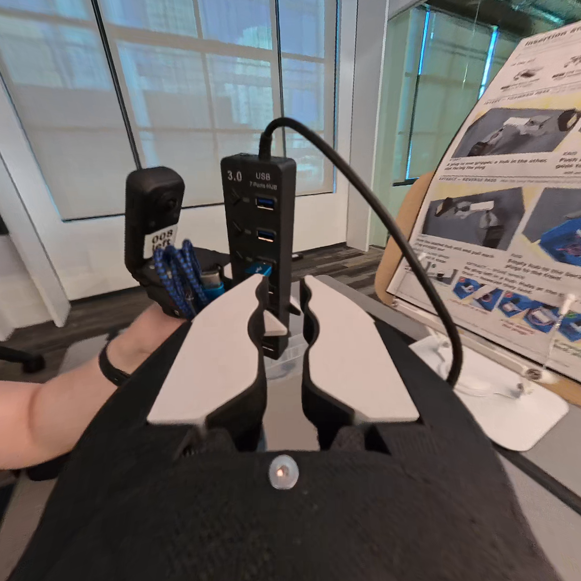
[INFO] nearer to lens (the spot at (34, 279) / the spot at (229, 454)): spot at (229, 454)
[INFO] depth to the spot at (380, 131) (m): 3.21
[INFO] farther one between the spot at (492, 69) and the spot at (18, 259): spot at (492, 69)
